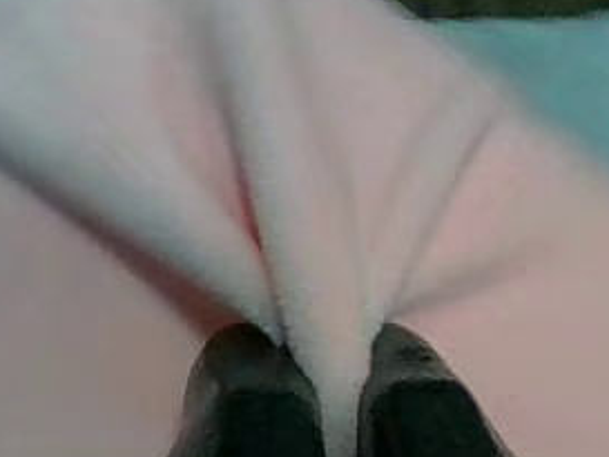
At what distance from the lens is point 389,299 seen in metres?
0.10

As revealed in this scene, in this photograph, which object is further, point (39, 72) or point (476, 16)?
point (476, 16)

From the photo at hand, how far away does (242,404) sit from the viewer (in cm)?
7.3

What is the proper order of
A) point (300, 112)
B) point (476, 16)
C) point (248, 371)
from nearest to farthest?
1. point (248, 371)
2. point (300, 112)
3. point (476, 16)

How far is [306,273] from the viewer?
8.6cm

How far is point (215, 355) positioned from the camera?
8.3cm

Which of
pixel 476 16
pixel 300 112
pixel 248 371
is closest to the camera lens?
pixel 248 371

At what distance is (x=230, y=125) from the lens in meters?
0.10

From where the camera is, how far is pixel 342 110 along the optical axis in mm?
107

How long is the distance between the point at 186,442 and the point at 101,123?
1.90 inches

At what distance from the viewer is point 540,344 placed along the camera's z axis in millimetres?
118

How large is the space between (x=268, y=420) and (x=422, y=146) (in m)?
0.05

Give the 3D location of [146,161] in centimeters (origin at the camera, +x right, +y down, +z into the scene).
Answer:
(-1.9, -0.8, 10.4)

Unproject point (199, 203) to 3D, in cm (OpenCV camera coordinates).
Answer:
(-1.2, -0.3, 9.9)

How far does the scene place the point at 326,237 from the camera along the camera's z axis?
8.9 cm

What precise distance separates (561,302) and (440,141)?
27 millimetres

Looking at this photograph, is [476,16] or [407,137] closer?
[407,137]

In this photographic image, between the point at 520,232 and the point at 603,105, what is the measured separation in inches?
14.21

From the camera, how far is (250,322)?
0.09 meters

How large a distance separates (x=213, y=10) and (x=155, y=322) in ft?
0.13

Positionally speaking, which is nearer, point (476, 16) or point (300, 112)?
point (300, 112)

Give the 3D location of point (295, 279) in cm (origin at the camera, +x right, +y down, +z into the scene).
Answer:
(-0.1, 0.5, 8.5)

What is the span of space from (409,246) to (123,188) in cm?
3.4
